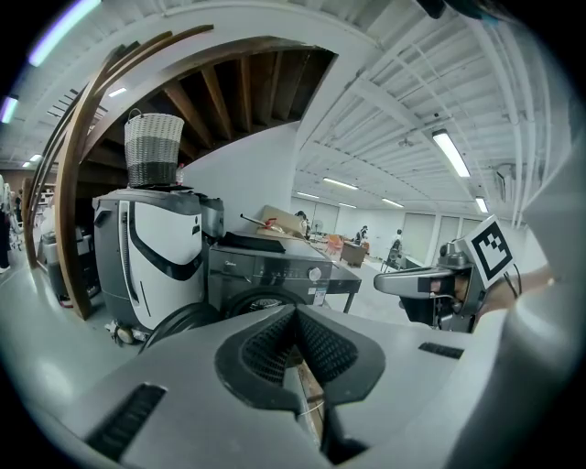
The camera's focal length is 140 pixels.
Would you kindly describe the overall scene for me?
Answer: This is a wide fisheye view of a bright indoor workspace with a white ceiling and a smooth floor. On the left, a wooden staircase rises above a large grey and white machine with a woven basket on top, next to a dark front-loading appliance. Tables and other equipment stand further back, and a gripper with dark textured fingers is in the foreground.
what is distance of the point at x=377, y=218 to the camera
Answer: 5.57 meters
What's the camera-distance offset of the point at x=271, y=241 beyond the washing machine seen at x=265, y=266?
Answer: 0.29 meters
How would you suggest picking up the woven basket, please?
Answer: Grip it gently by its rim or handle.
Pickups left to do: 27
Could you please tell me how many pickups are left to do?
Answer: 27 pickups
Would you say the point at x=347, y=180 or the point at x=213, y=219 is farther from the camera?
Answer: the point at x=347, y=180
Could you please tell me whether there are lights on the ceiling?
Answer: Yes, there are.
